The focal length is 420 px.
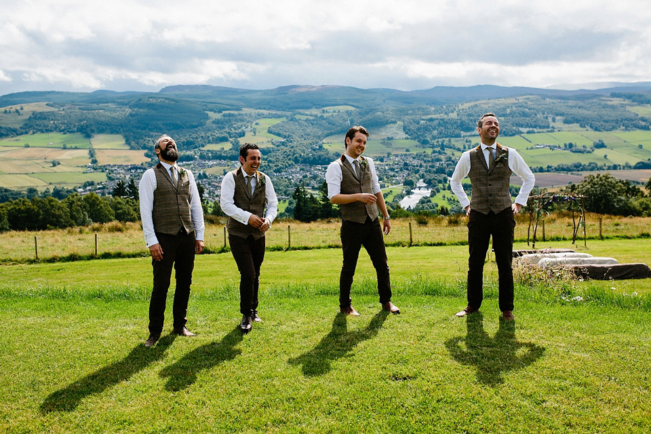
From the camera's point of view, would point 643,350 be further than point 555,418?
Yes

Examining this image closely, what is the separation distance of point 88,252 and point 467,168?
721 inches

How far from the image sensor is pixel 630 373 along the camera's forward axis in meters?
3.76

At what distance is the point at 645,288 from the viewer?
8.69m

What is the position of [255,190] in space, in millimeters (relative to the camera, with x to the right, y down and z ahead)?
(-919, -354, 5555)

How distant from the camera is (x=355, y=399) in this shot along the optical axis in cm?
353

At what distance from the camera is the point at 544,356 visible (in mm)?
4188

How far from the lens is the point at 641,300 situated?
6.08 meters

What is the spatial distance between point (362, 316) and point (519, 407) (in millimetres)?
2601

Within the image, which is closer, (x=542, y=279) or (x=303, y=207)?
(x=542, y=279)

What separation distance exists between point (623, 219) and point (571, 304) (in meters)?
25.7

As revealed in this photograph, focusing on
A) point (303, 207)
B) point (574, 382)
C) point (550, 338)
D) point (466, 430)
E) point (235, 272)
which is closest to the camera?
point (466, 430)

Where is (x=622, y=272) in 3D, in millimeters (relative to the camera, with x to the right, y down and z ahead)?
(6848, 1273, 9680)

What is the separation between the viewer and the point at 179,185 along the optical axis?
16.7 feet

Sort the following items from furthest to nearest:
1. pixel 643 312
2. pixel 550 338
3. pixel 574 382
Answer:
pixel 643 312, pixel 550 338, pixel 574 382

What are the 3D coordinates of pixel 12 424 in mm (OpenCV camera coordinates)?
(-2459, 1628, 3303)

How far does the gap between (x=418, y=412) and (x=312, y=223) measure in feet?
90.3

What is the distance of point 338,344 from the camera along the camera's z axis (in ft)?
15.4

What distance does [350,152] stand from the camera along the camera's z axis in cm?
563

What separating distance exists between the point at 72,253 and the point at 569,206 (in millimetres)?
39842

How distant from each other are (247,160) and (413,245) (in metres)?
15.4

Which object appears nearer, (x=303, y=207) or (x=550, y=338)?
(x=550, y=338)

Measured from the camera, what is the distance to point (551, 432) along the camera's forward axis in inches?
118
